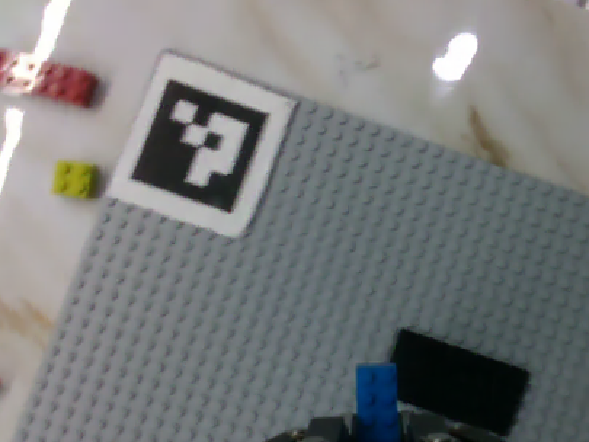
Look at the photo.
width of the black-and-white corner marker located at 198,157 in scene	2.6 in
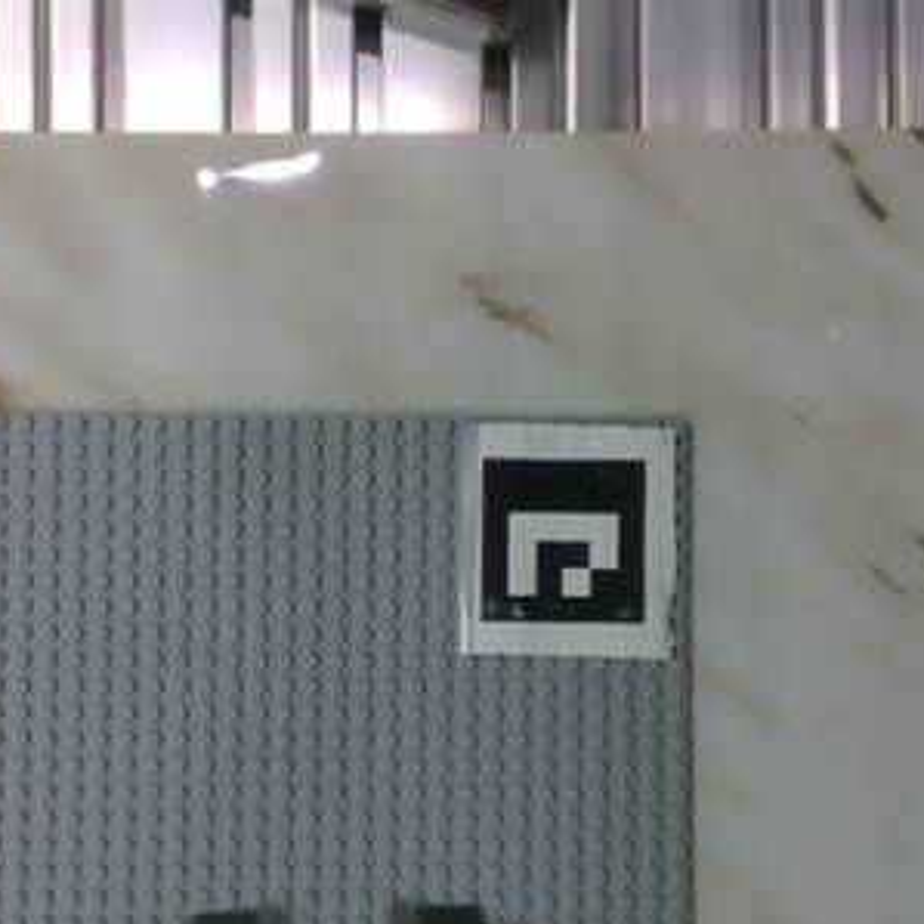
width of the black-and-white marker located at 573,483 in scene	2.5 in
